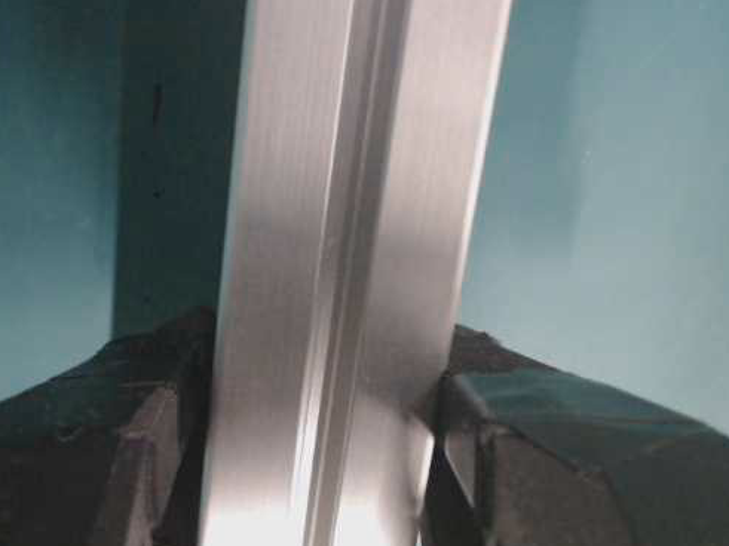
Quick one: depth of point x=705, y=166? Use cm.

17.3 centimeters

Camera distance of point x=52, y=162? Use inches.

6.5 inches

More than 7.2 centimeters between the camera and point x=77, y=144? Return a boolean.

true

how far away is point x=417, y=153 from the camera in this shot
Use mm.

115 millimeters

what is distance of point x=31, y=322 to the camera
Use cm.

17.3 centimeters

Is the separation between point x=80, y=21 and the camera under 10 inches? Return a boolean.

true

